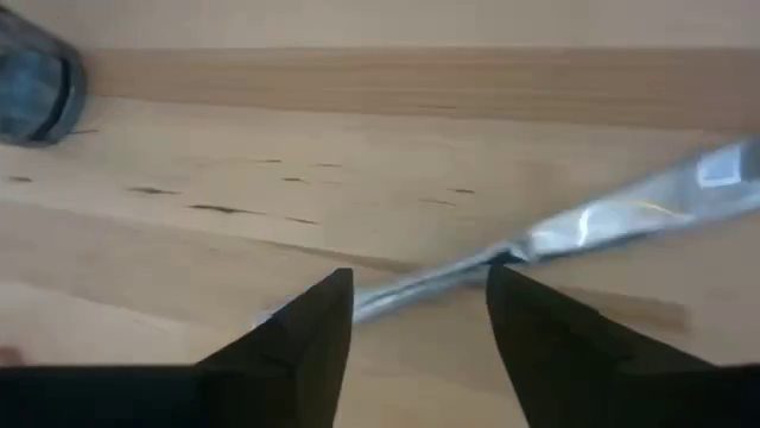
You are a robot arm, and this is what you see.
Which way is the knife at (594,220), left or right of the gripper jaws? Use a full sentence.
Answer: In this image, the knife at (594,220) sits on the gripper's right.
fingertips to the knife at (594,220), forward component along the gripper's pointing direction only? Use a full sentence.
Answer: Moving straight along its axis, the tool tip reaches the level of the knife at (594,220) after 1.2 in.
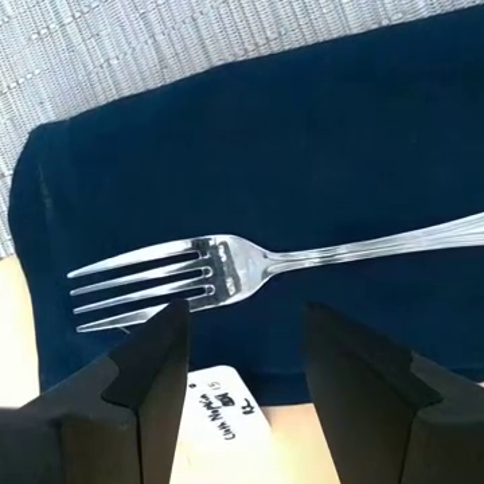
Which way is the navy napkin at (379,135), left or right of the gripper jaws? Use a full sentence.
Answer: In this image, the navy napkin at (379,135) sits on the gripper's right.
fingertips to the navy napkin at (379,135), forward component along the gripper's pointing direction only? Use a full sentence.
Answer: Moving straight along its axis, the tool tip reaches the level of the navy napkin at (379,135) after 2.4 in.
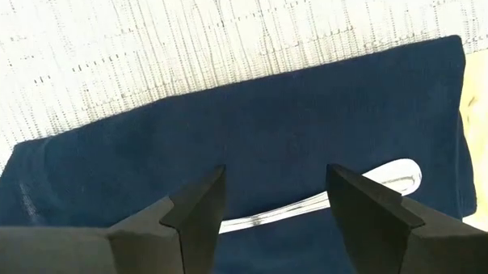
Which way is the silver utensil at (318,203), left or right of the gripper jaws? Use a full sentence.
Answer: In this image, the silver utensil at (318,203) sits on the gripper's right.
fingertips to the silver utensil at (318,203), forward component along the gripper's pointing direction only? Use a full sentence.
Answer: Moving straight along its axis, the tool tip reaches the level of the silver utensil at (318,203) after 1.1 in.
